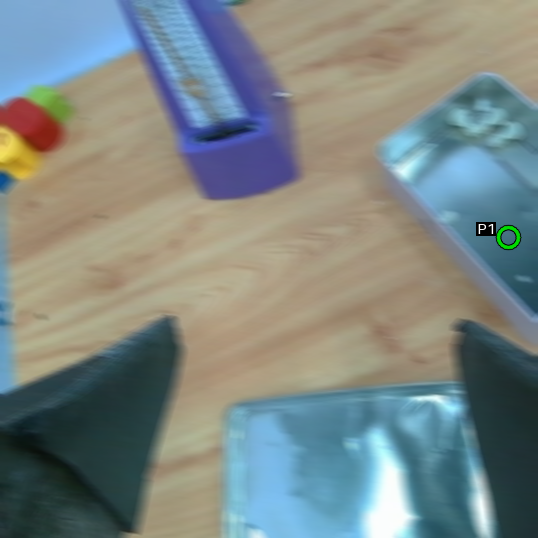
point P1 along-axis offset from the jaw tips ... 18cm
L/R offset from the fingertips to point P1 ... right 15cm
